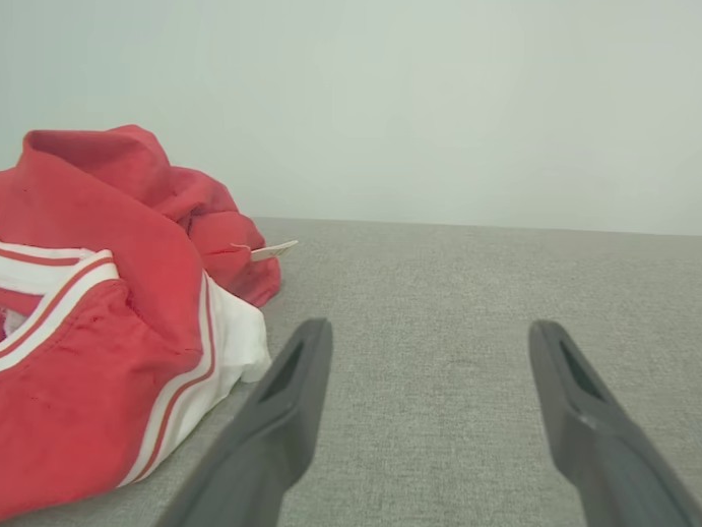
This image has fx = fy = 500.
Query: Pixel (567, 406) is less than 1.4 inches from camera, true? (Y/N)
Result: N
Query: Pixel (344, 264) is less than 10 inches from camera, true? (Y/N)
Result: N
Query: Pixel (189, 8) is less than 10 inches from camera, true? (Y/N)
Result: N
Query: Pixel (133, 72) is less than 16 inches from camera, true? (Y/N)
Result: N
